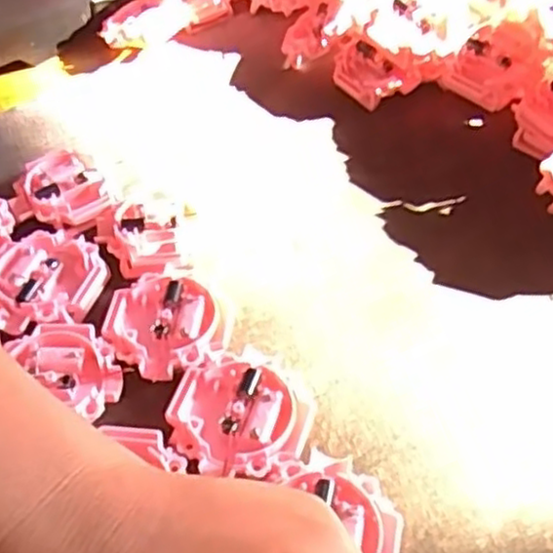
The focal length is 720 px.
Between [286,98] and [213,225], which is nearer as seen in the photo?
[213,225]

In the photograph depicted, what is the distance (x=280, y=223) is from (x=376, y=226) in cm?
4.7

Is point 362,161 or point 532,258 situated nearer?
point 532,258

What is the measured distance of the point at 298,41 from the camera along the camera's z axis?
17.17 inches

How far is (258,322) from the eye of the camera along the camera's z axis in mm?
319

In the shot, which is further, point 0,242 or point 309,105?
point 309,105

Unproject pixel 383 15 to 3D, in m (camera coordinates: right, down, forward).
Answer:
(0.061, -0.149, 0.413)

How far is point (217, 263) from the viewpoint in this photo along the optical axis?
0.336m

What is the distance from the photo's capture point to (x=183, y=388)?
28.1cm

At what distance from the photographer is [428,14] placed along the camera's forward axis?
15.71 inches

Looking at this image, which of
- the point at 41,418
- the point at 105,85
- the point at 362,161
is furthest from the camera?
the point at 105,85

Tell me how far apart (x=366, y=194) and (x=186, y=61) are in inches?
6.38

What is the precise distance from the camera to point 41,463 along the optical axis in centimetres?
18.6

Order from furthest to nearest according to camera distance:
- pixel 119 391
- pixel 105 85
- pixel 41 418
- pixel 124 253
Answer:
pixel 105 85 > pixel 124 253 > pixel 119 391 > pixel 41 418

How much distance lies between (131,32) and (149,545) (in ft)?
1.177

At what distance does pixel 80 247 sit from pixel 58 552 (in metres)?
0.181

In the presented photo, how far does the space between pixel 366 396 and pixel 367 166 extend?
0.142 m

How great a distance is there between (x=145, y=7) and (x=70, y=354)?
266mm

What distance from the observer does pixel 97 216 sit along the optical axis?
1.142 ft

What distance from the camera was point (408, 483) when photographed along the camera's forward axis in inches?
10.63

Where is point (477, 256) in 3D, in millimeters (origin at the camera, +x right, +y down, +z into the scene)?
(94, -10, 341)

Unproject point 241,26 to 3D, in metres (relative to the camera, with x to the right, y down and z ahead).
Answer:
(-0.023, -0.167, 0.480)

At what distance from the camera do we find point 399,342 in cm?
31.0
